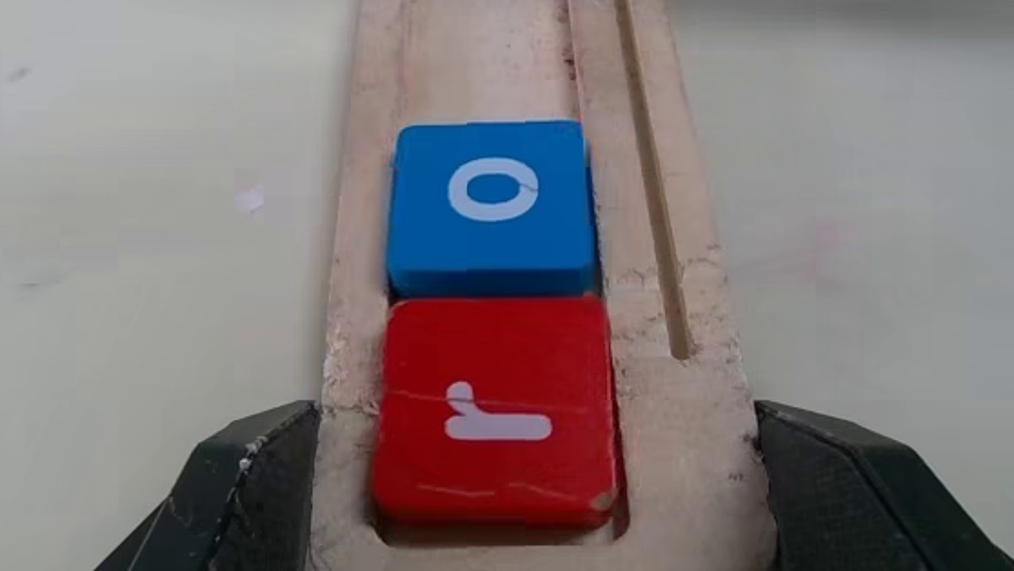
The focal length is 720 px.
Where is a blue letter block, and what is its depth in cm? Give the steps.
Position in the image: (489, 206)
Edges: (390, 211), (590, 208)
Apparent size = √((590 - 390)² + (211 - 208)²) = 200 px
Real size ≈ 3.1 cm
Depth = focal length × real size / apparent size = 720 × 3.1 / 200 = 11.2 cm
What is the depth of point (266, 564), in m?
0.08
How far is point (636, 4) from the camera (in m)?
0.14
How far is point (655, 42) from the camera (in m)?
0.14
